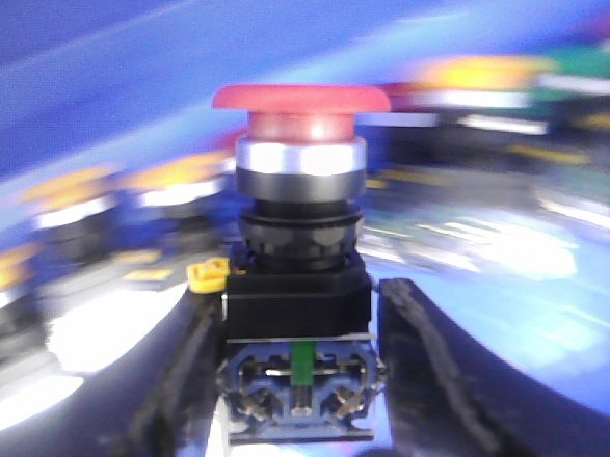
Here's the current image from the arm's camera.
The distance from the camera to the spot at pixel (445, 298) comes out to 261 mm.
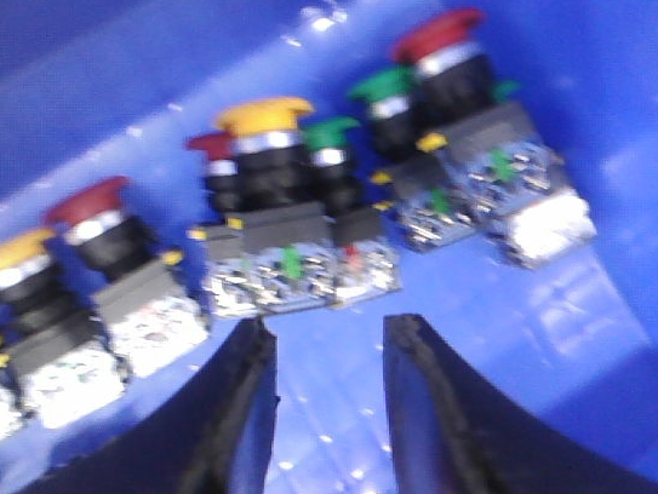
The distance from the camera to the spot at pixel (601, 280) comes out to 284 mm.
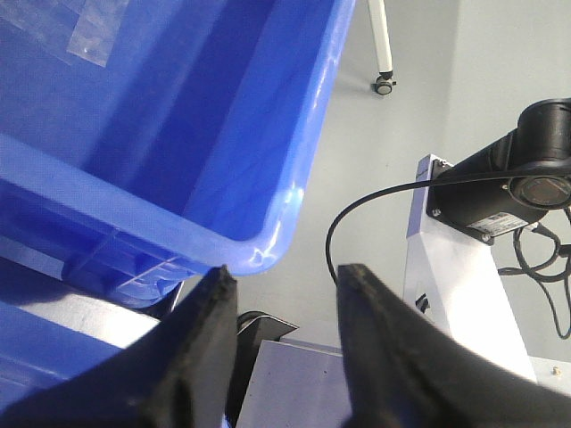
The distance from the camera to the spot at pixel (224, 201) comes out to 273 mm.
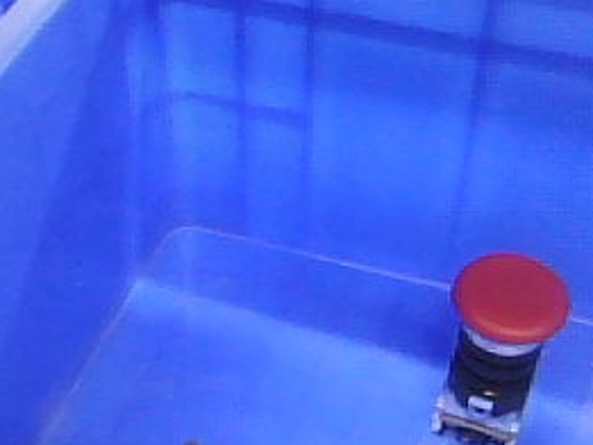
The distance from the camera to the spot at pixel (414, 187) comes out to 463 mm.
